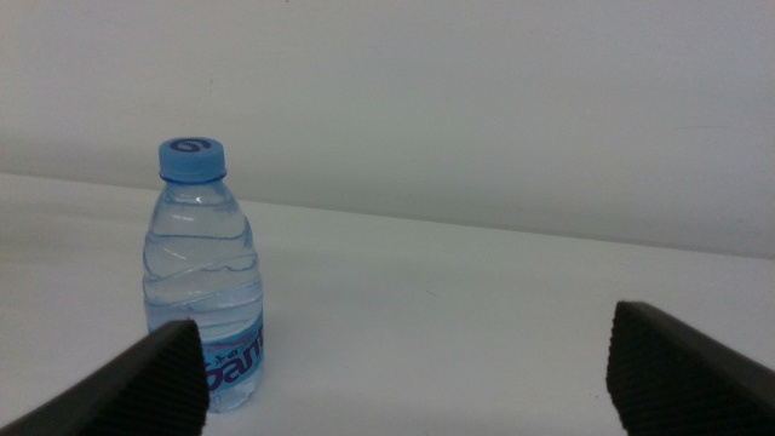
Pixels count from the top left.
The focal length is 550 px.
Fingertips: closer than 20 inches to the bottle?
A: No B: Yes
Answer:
B
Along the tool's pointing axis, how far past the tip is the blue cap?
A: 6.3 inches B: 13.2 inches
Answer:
A
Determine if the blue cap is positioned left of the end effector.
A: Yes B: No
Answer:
A
